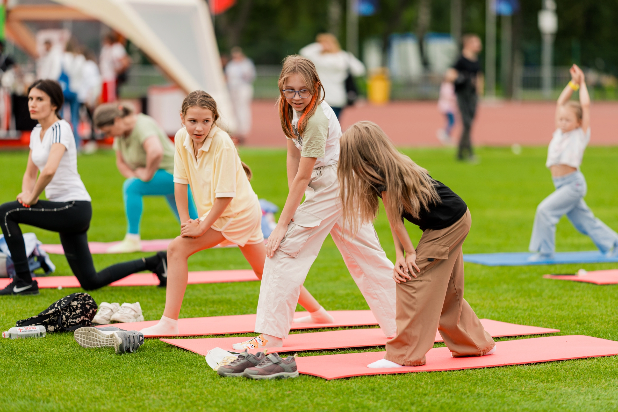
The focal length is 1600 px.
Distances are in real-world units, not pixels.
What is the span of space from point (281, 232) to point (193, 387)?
1.52 m

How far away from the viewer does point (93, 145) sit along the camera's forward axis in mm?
38187

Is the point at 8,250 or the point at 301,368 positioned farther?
the point at 8,250

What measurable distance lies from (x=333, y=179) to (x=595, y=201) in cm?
1501

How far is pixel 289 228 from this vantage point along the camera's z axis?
30.5ft

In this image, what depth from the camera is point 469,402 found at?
7500 mm

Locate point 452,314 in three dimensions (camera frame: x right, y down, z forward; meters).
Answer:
(0.79, 0.60, 8.85)

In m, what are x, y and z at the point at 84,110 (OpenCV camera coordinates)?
(-5.54, -2.34, 39.44)

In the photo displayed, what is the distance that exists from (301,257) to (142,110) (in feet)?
101

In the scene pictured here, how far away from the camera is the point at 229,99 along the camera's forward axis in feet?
141

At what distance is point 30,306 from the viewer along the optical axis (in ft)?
38.5

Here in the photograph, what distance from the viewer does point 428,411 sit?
23.8ft

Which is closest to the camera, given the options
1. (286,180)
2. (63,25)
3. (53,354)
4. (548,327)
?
(53,354)

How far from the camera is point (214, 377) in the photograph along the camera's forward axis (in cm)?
827

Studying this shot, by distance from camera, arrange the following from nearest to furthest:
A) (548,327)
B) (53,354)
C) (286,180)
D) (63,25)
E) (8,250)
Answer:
1. (53,354)
2. (548,327)
3. (8,250)
4. (286,180)
5. (63,25)

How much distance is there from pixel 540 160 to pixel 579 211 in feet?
65.3

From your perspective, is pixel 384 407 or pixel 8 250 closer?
pixel 384 407

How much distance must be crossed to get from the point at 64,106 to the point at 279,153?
532 cm

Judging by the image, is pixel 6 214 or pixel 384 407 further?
pixel 6 214

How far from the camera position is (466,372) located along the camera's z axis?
27.8 feet

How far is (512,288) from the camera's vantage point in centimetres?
1352

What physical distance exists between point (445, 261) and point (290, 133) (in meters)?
1.30

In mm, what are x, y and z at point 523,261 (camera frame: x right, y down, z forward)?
(2099, 548, 15672)
